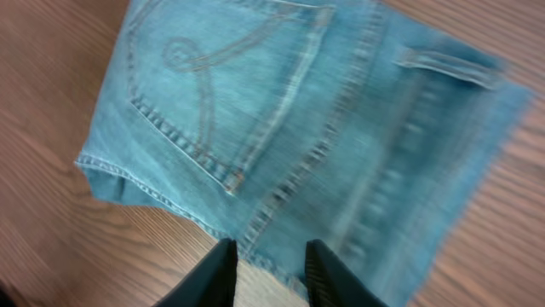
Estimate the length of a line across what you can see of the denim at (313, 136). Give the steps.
Physical size ≈ 30.2 cm
Edges: (117, 43), (463, 207)
Apparent size = √((463 - 117)² + (207 - 43)²) = 383 px
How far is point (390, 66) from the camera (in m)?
0.183
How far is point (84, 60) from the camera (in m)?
0.308
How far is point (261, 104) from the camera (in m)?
0.198
